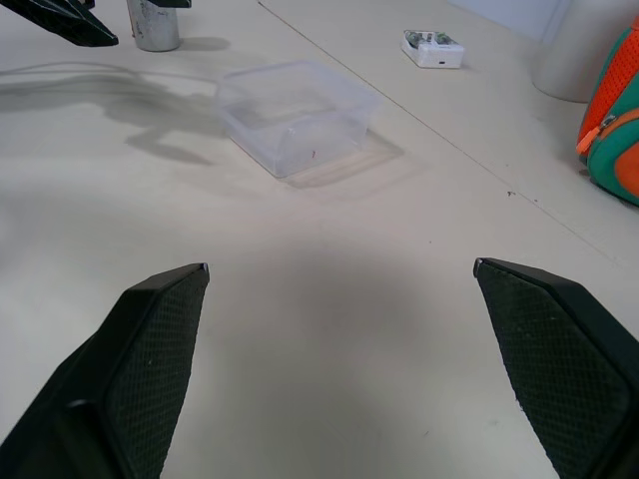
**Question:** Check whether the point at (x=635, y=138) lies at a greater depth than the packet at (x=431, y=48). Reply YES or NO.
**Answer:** NO

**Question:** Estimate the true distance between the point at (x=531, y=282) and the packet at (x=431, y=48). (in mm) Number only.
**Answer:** 480

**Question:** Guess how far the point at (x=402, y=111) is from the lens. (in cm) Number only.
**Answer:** 39.5

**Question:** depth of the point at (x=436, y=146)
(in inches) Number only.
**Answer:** 13.8

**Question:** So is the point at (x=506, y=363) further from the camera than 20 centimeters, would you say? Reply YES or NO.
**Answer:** NO

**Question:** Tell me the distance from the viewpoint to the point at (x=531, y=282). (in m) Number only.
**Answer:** 0.078

